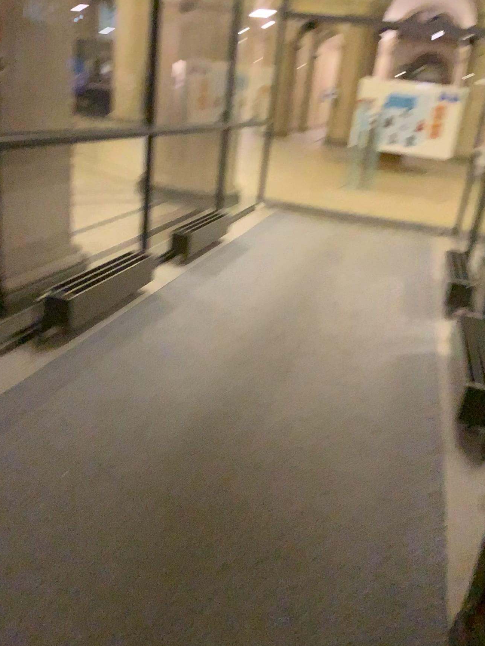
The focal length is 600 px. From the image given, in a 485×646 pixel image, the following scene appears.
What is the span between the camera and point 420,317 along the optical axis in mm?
4597

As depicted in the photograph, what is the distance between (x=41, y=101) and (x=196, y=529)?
2.94 meters

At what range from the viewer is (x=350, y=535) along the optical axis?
227cm

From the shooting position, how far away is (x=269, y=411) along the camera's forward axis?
3064mm

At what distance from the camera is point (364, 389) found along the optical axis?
11.2 feet

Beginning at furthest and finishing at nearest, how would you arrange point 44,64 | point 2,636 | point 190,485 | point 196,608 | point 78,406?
point 44,64, point 78,406, point 190,485, point 196,608, point 2,636

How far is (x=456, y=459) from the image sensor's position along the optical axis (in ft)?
9.30

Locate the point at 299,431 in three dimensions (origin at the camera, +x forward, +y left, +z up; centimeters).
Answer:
(292, -28, -53)

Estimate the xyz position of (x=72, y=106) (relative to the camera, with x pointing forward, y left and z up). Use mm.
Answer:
(4197, 1206, 1537)

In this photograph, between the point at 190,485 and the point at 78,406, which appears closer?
the point at 190,485

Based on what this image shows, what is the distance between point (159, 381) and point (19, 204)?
5.11ft

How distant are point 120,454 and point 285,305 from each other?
7.54 ft

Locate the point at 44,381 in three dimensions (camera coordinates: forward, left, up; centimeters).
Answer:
(307, 102, -30)

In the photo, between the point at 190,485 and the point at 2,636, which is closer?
the point at 2,636

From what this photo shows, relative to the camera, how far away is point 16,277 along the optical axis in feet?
12.5

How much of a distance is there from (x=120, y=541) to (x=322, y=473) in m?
0.94

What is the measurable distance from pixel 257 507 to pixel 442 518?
0.75 metres

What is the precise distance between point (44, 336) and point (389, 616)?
2.48m

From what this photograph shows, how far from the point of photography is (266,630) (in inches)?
71.7

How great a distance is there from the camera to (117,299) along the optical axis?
406 cm

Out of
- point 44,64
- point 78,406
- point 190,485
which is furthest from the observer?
point 44,64

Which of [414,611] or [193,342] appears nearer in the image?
[414,611]

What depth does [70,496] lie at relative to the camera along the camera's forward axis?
228 cm
